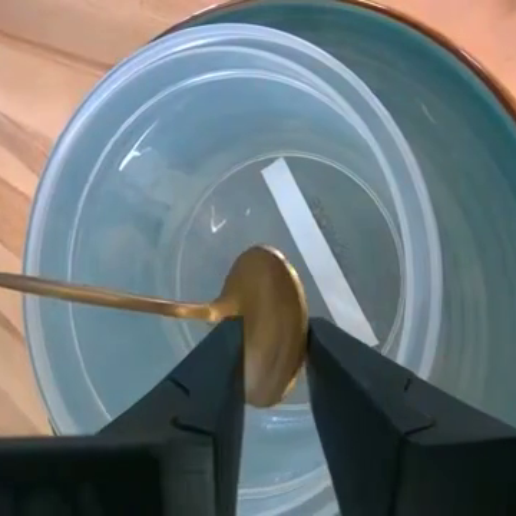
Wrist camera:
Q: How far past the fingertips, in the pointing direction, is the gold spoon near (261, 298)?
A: Around 0.011 meters to go.
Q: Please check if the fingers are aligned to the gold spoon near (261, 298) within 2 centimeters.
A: yep
